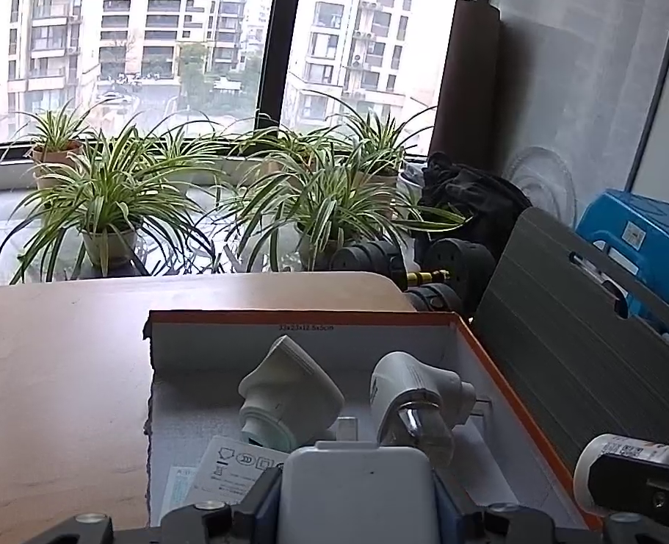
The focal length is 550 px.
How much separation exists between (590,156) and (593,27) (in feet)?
1.26

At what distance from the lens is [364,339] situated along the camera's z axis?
0.39 m

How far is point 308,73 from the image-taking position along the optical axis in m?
1.85

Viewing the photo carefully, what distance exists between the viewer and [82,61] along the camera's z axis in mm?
1631

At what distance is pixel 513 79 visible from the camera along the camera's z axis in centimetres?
168.0

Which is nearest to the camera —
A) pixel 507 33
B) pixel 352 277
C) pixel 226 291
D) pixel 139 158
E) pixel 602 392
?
pixel 226 291

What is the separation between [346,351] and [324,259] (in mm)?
858

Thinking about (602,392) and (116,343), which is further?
(602,392)

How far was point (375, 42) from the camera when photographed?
1852 mm

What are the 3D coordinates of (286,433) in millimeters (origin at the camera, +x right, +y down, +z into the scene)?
(-27, 89, 297)

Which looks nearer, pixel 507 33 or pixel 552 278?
pixel 552 278

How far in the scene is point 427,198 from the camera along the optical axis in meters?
1.46

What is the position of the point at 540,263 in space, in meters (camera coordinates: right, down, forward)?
(0.343, -0.021, 0.877)

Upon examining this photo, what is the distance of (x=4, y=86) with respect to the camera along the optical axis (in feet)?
5.18

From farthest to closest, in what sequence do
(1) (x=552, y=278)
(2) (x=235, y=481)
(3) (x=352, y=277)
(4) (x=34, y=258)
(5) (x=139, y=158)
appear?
(5) (x=139, y=158) → (4) (x=34, y=258) → (1) (x=552, y=278) → (3) (x=352, y=277) → (2) (x=235, y=481)

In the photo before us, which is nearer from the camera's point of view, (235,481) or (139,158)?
(235,481)

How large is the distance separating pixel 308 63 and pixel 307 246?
90.3 cm

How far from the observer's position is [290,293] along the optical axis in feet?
1.66

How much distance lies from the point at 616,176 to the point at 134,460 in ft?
4.34

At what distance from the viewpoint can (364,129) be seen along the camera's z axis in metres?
1.75

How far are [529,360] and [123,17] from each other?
1.62m

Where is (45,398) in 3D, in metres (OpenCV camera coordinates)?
(-0.199, 0.079, 0.333)

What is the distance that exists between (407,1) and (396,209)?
93.4 cm
